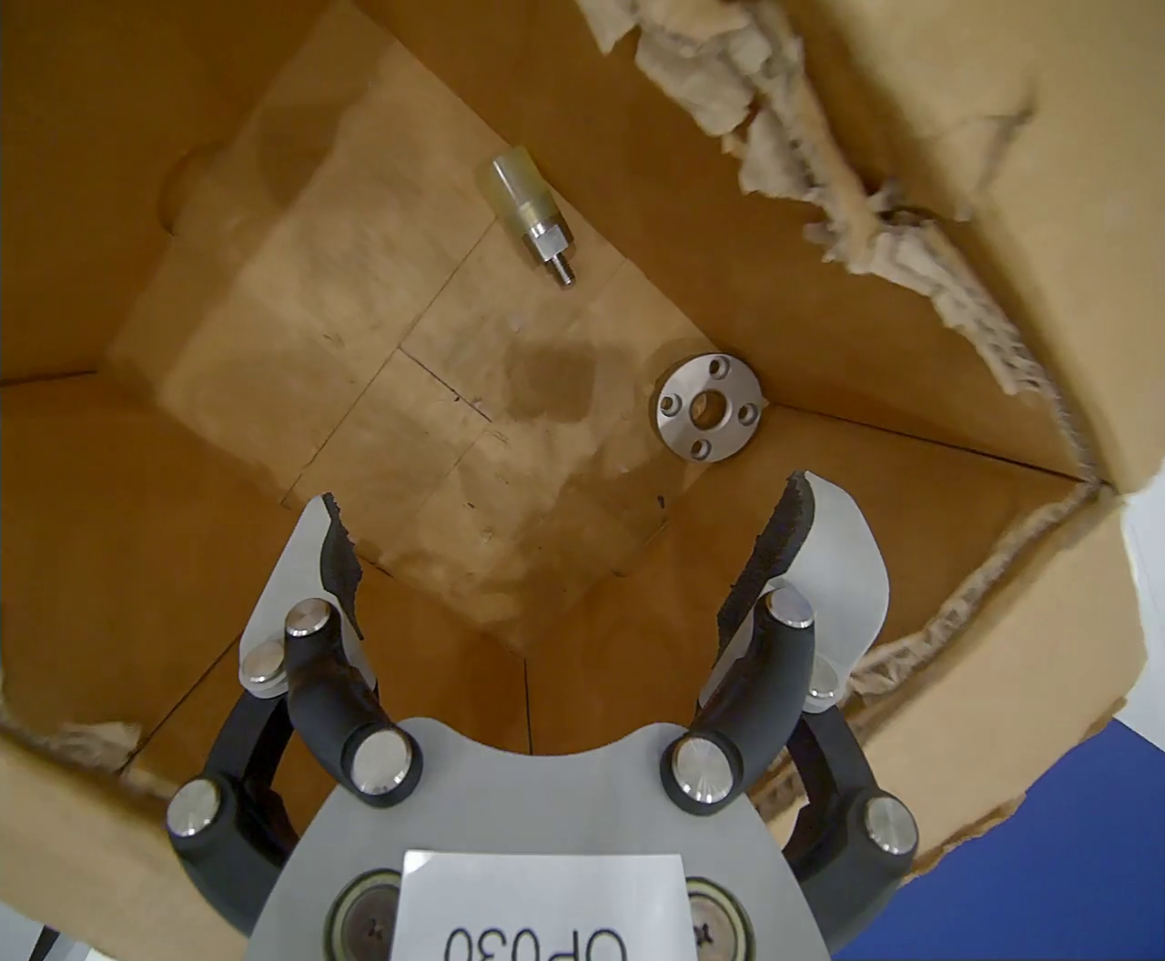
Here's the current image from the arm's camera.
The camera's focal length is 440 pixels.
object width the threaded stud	0.9 inches
